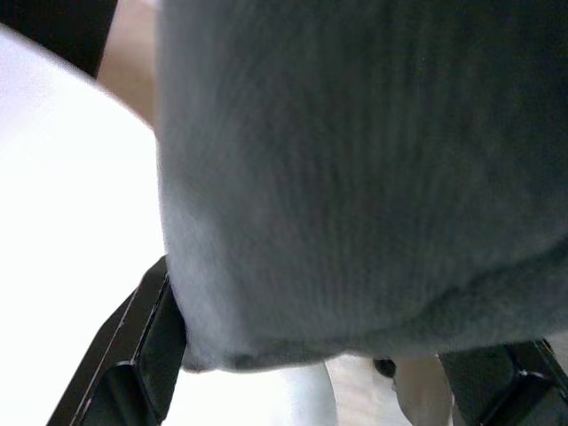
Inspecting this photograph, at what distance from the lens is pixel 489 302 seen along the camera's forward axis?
0.200ft

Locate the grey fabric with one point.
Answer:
(356,177)

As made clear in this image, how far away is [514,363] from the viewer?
0.215 ft

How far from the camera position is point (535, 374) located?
6.4 centimetres

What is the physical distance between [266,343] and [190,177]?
0.04m

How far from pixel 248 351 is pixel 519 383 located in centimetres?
5.2

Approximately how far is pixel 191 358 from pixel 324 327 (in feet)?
0.14

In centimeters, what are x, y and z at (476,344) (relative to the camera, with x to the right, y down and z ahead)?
(3.6, 2.5, 6.8)

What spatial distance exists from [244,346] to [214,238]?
0.03 m

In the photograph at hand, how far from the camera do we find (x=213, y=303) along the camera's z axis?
0.07 meters

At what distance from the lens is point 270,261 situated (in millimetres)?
60

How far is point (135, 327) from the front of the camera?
0.07 m

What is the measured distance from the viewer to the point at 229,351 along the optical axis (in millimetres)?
80

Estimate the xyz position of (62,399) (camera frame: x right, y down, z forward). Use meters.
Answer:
(-0.038, 0.032, 0.061)

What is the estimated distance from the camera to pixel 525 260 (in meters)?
0.06
